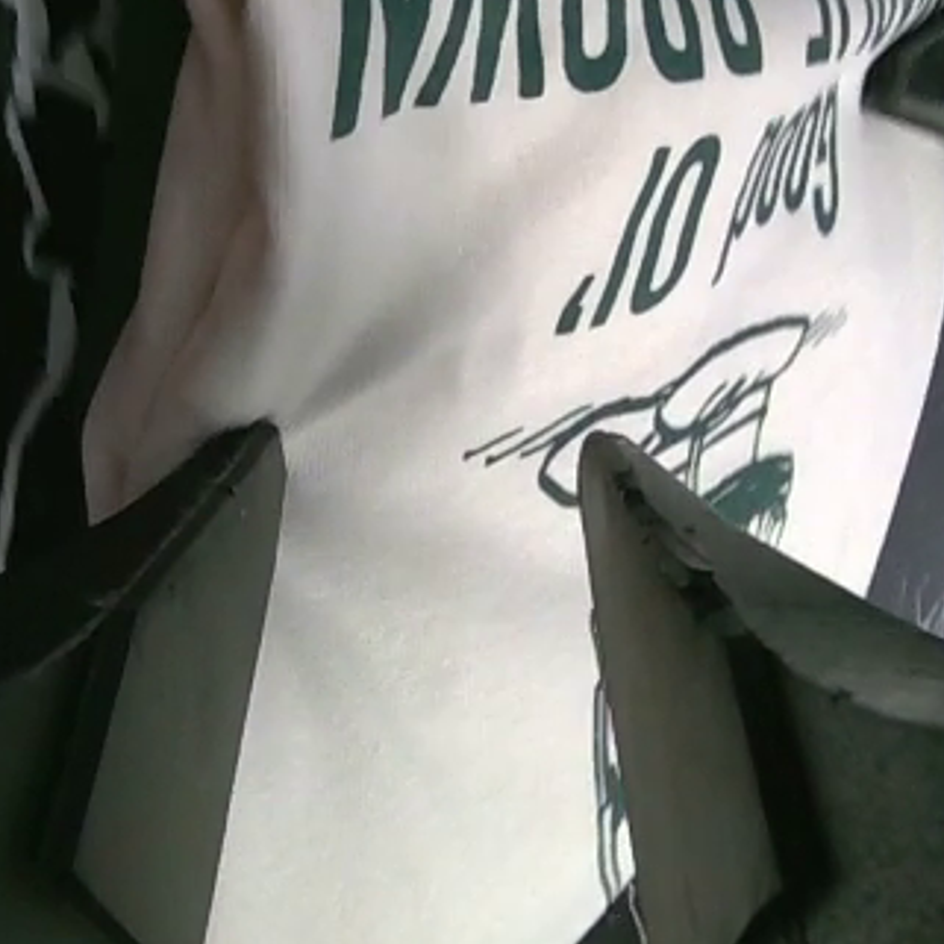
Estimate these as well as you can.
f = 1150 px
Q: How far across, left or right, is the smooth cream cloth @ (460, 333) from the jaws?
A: right 0.5 centimetres
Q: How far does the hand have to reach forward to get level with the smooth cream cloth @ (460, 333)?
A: 1.7 centimetres
